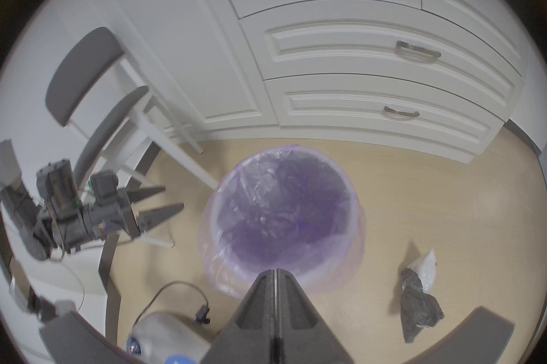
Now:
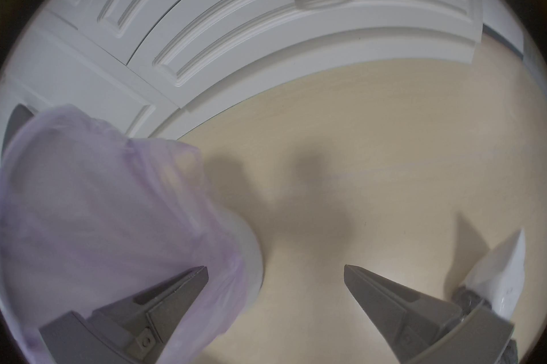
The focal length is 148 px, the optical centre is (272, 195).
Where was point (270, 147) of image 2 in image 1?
hidden
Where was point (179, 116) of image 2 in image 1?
[273, 128]
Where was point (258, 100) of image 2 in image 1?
[332, 146]
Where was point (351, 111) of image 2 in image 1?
[380, 179]
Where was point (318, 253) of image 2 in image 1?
hidden
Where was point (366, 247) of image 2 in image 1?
[370, 240]
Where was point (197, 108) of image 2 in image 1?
[289, 130]
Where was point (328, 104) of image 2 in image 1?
[370, 170]
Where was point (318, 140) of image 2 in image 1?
[361, 188]
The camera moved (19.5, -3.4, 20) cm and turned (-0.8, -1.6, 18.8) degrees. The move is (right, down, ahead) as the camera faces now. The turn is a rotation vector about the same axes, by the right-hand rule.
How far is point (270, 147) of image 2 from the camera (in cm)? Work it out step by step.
In image 1: hidden, so can't triangulate
Depth ~ 24.7 cm
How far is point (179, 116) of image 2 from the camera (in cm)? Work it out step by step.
In image 1: (273, 128)
Lens distortion: too large to triangulate
Depth ~ 34.7 cm
